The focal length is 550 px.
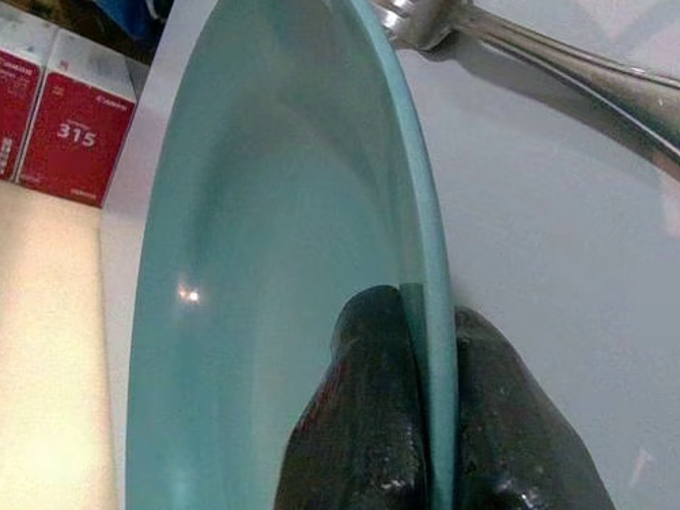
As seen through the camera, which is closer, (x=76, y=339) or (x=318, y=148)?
(x=318, y=148)

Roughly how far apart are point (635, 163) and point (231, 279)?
0.439ft

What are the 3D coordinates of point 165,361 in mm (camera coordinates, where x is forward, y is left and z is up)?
(223, 70, -43)

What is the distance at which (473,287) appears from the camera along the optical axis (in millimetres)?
144

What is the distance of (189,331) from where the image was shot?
0.719 feet

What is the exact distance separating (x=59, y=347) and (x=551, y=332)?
0.467 metres

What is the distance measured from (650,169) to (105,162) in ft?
2.222

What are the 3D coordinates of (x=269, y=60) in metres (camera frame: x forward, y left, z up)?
(0.146, 0.018, 0.051)

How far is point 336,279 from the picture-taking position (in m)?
0.134

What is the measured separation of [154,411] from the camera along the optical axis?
21.9cm

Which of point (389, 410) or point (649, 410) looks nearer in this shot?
point (389, 410)

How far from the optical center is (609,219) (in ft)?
0.388

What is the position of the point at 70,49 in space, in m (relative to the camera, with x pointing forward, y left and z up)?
(0.745, 0.351, 0.268)

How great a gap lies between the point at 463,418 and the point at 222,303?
15.3 centimetres

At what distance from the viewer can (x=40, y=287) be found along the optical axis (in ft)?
1.824

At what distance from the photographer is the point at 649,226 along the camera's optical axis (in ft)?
0.362

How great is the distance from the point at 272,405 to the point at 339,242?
62 millimetres

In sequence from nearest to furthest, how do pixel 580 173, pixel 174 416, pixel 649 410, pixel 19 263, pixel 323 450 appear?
pixel 323 450 → pixel 649 410 → pixel 580 173 → pixel 174 416 → pixel 19 263

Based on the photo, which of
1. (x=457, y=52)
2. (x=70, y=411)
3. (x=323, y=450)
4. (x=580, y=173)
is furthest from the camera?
(x=70, y=411)

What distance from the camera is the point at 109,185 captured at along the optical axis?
27.23 inches

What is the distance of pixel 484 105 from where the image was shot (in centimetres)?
15.8

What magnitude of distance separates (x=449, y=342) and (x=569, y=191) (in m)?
0.082
